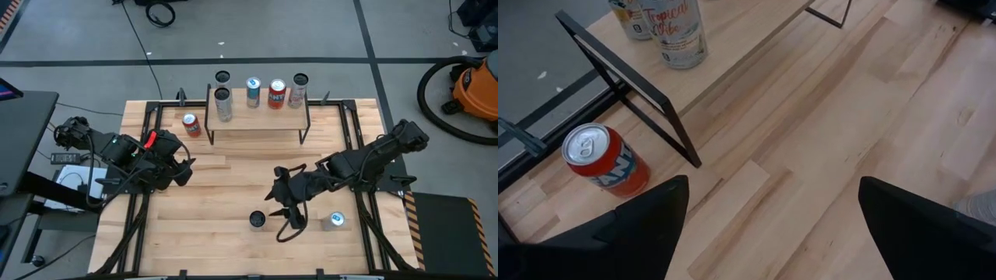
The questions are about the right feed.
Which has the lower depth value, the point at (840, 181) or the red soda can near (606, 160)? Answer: The red soda can near (606, 160).
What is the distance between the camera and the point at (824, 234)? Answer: 37.4 cm.
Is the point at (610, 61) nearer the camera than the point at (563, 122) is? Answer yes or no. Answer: Yes.
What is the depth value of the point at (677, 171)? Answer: 42.3 cm.
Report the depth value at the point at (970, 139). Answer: 42.8 cm.
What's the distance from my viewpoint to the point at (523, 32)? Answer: 179.8 cm.
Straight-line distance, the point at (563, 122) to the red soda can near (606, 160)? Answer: 20.0 cm.
